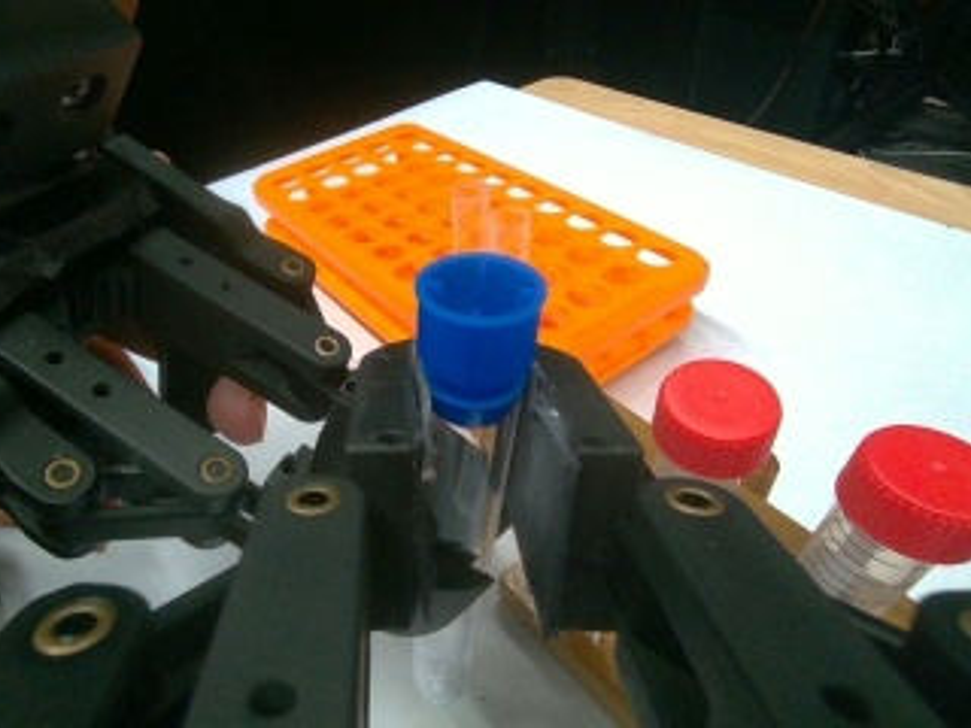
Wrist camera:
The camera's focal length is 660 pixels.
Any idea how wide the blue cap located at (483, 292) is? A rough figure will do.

13 millimetres

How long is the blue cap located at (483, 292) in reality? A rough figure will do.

20 millimetres

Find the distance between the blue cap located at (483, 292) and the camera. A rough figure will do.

73 millimetres

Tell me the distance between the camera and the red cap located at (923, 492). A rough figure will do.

99 millimetres

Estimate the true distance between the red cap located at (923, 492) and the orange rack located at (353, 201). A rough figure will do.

313 millimetres

